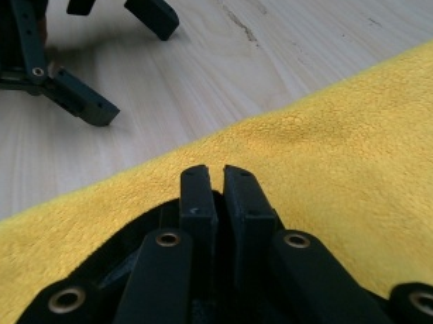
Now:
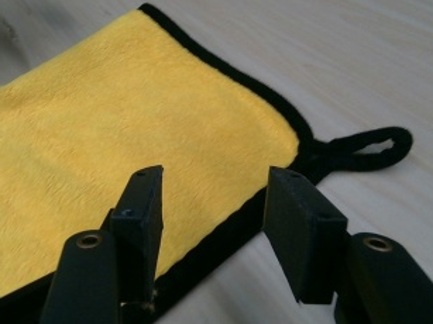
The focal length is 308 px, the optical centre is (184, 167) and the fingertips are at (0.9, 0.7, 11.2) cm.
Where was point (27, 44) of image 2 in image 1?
[272, 51]
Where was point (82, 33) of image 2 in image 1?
[344, 44]
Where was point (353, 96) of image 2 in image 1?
out of view
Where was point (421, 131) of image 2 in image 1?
out of view
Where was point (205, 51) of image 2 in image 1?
out of view
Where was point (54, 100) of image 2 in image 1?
[349, 141]
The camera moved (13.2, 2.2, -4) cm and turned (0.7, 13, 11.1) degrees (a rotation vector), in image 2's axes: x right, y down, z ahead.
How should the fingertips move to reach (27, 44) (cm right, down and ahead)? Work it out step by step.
Match in image 1: (272, 51)
Lens distortion: small
With the camera's turn undone = (272, 51) rotated by (-0.7, -13, -11.1) degrees = (178, 51)
Disparity in x = 178 - 27 = 151 px
Pixels from centre = 178 - 184 = -6 px
Depth = (focal length * move right - pixels from centre * move ahead) / disparity = (308 * 13.2 - (-6) * (-4)) / 151 = (4065.6 - 24) / 151 = 4041.6 / 151 = 26.8 cm
Right of the camera ~ -13.8 cm
Down from the camera ~ -10.8 cm
Offset = (right, down, depth) - fingertips = (-13.8, -10.8, 26.8) - (0.9, 0.7, 11.2) = (-14.7, -11.5, 15.6) cm
Would closing now pinch that exact spot? no
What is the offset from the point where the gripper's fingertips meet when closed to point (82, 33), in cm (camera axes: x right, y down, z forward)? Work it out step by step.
Match in image 1: (344, 44)
Lens distortion: small
With the camera's turn undone = (344, 44) rotated by (-0.7, -13, -11.1) degrees = (240, 38)
Disparity in x = 240 - 82 = 158 px
Pixels from centre = 240 - 184 = 56 px
Depth = (focal length * move right - pixels from centre * move ahead) / disparity = (308 * 13.2 - 56 * (-4)) / 158 = (4065.6 - (-224)) / 158 = 4289.6 / 158 = 27.1 cm
Right of the camera ~ -9.1 cm
Down from the camera ~ -12.0 cm
Offset = (right, down, depth) - fingertips = (-9.1, -12.0, 27.1) - (0.9, 0.7, 11.2) = (-10.0, -12.7, 15.9) cm
Would closing now pinch that exact spot? no
